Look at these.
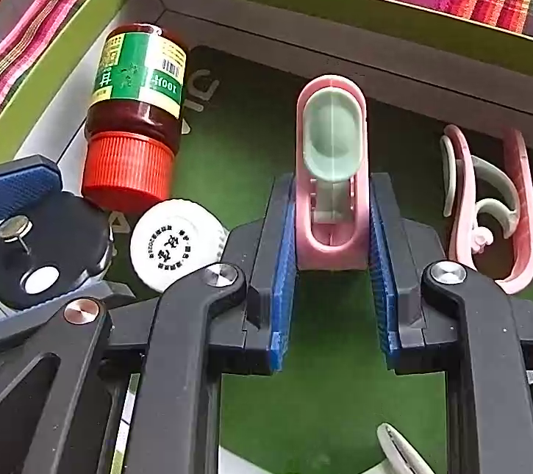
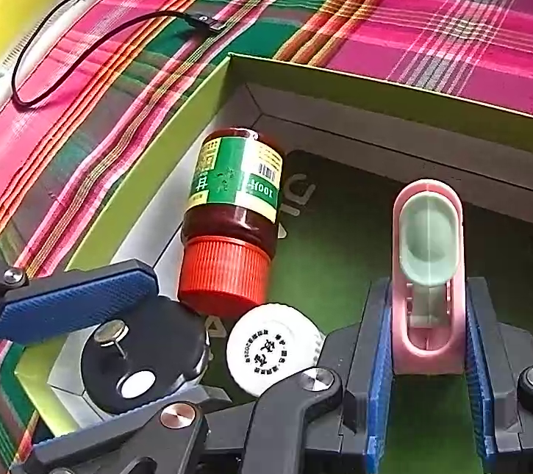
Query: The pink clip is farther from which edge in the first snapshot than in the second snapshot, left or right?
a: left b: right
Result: b
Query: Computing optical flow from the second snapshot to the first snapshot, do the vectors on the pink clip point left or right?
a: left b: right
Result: a
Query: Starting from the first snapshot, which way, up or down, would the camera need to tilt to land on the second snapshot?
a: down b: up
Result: b
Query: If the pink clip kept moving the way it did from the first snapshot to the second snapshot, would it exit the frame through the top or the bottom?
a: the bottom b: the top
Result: a
